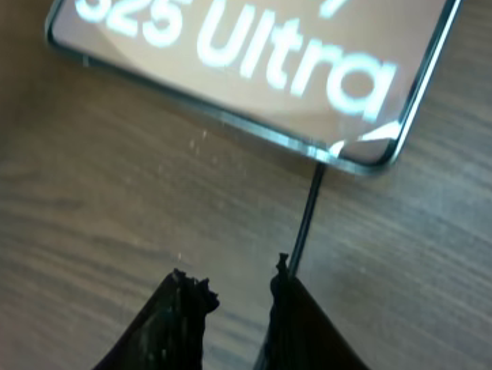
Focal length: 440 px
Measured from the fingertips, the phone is 6.1 cm away.
